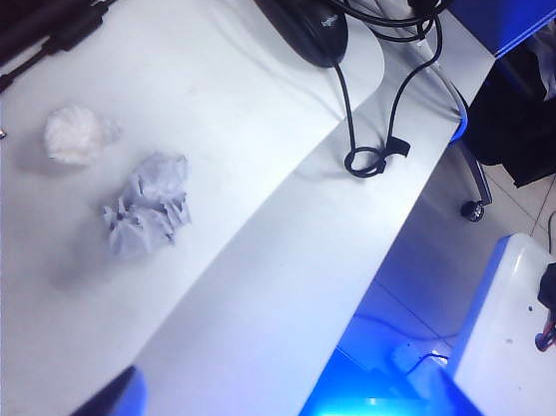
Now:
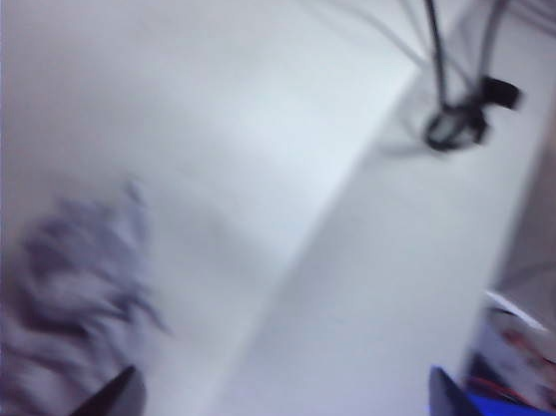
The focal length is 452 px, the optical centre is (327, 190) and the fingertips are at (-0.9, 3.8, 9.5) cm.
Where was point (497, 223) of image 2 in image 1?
[393, 228]
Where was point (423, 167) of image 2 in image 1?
[346, 185]
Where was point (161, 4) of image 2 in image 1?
[201, 77]
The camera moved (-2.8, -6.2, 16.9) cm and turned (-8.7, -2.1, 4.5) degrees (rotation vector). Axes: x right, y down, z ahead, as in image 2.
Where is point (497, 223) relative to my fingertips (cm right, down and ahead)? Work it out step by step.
In image 1: (393, 228)
Lens distortion: small
Corrected for the turn = (393, 228) rotated by (8.7, 2.1, -4.5) degrees = (410, 153)
Shift in x = 410 - 497 = -87 px
Pixels from centre = 410 - 327 = 83 px
Depth = (focal length × move right - pixels from centre × move ahead) / shift = (452 × (-2.8) - 83 × 16.9) / (-87) = (-1265.6 - 1402.7) / (-87) = -2668.3 / (-87) = 30.7 cm
Right of the camera = (x - centre x) × depth / focal length = (497 - 327) × 30.7 / 452 = 11.5 cm
Down from the camera = (y - centre y) × depth / focal length = (223 - 190) × 30.7 / 452 = 2.2 cm
From the fingertips = (right, down, depth) - fingertips = (11.5, 2.2, 30.7) - (-0.9, 3.8, 9.5) = (12.4, -1.6, 21.2) cm
Between the fingers? no
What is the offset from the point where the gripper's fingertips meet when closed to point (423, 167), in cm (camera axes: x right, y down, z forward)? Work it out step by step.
In image 1: (346, 185)
Lens distortion: small
Corrected for the turn = (346, 185) rotated by (8.7, 2.1, -4.5) degrees = (360, 114)
Shift in x = 360 - 423 = -63 px
Pixels from centre = 360 - 327 = 33 px
Depth = (focal length × move right - pixels from centre × move ahead) / shift = (452 × (-2.8) - 33 × 16.9) / (-63) = (-1265.6 - 557.7) / (-63) = -1823.3 / (-63) = 28.9 cm
Right of the camera = (x - centre x) × depth / focal length = (423 - 327) × 28.9 / 452 = 6.1 cm
Down from the camera = (y - centre y) × depth / focal length = (167 - 190) × 28.9 / 452 = -1.5 cm
From the fingertips = (right, down, depth) - fingertips = (6.1, -1.5, 28.9) - (-0.9, 3.8, 9.5) = (7.0, -5.3, 19.4) cm
Between the fingers? no
